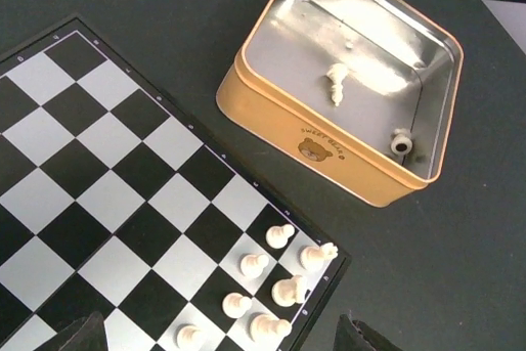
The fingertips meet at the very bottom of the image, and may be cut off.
**Looking through the wrist camera, do I go up or down to face the tan box at column 327, row 15 head-on? Tell me briefly.**
It's up.

**How far is it, along the gripper's heading, from the fingertips to the tan box at column 327, row 15? Tell me briefly.**
38.7 cm along the approach axis.

**Is the board at column 59, row 194 less than 10 cm from where the fingers end?**
No.

**How far do I shift left or right to line up with the tan box at column 327, row 15? Tell me briefly.**
Approximately 10.6 cm right.

